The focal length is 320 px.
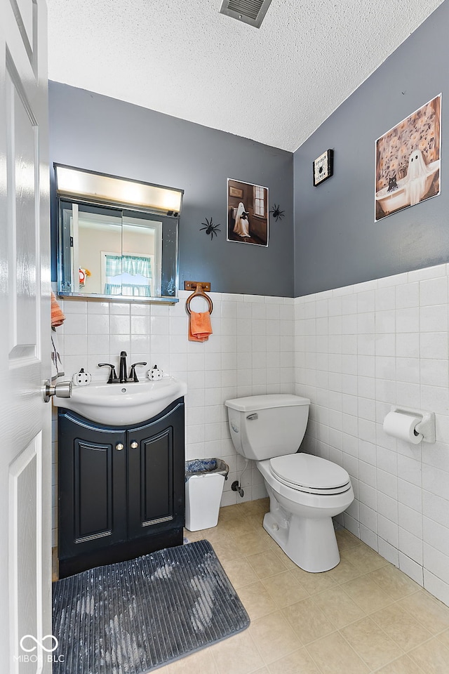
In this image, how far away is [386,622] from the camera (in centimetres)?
123

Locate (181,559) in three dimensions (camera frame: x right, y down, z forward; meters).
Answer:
(-0.22, 1.11, 1.59)

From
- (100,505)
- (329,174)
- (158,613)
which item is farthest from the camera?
(329,174)

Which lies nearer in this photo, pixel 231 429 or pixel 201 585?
pixel 201 585

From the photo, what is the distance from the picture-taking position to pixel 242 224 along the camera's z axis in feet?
7.14

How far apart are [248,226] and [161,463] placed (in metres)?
1.59

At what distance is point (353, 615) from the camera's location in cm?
127

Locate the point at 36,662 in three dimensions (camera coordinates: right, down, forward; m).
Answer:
(-0.36, 0.62, 0.61)

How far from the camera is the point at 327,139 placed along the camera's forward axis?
2027mm

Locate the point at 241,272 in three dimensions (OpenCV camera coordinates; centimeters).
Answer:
(12, -44, 217)

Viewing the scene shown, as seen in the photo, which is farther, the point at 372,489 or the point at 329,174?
the point at 329,174

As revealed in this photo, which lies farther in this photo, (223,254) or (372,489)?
(223,254)

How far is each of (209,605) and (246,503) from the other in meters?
0.84

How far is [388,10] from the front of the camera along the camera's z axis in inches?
54.1

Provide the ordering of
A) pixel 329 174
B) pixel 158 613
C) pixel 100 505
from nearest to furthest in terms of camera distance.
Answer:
pixel 158 613 → pixel 100 505 → pixel 329 174

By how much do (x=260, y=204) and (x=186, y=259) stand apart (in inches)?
27.6

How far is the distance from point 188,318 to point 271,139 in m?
1.39

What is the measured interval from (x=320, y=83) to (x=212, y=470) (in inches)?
91.3

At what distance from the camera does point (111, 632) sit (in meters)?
1.20

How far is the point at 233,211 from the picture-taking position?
2150mm

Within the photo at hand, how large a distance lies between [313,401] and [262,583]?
104 centimetres

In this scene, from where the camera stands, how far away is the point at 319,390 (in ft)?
6.71

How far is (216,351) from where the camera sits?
206 centimetres
